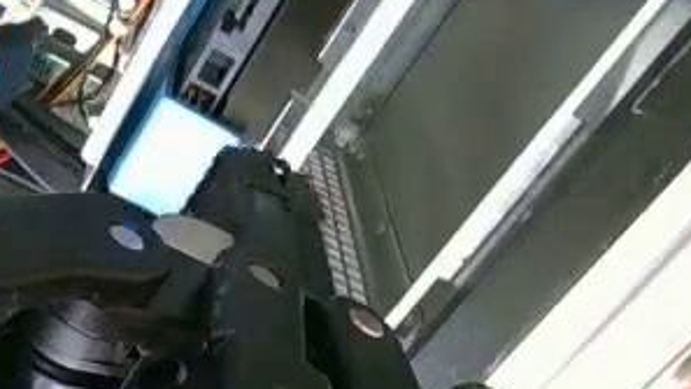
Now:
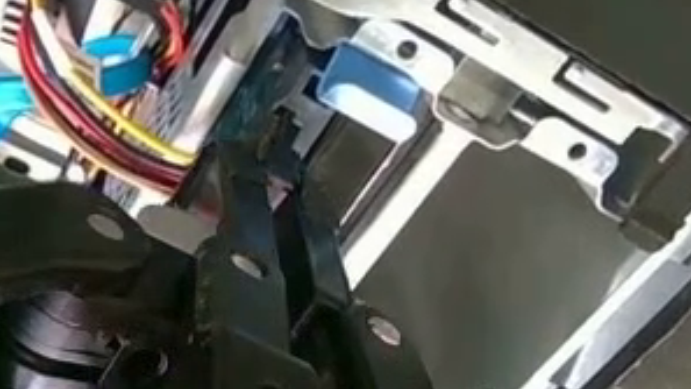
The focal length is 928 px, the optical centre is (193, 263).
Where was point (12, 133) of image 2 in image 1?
[62, 3]
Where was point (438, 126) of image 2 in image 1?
out of view
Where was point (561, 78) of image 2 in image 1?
out of view
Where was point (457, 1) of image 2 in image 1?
out of view
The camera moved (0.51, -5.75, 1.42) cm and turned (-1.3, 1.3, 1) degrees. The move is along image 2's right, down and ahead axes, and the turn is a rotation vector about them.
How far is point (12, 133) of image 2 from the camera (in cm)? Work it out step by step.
Same point in image 1: (62, 3)
Lens distortion: small
Corrected for the turn = (62, 3) rotated by (1.3, -1.3, -1) degrees = (35, -18)
Parallax in y = -18 - 133 = -151 px
Pixels from centre = -18 - 263 = -281 px
Depth = (focal length * move down - pixels from centre * move ahead) / parallax = (928 * (-5.75) - (-281) * 1.42) / (-151) = (-5336 - (-399.02)) / (-151) = -4936.98 / (-151) = 32.7 cm
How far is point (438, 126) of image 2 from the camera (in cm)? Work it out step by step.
Same point in image 1: out of view, so can't triangulate
Depth by eye ~ 16.1 cm
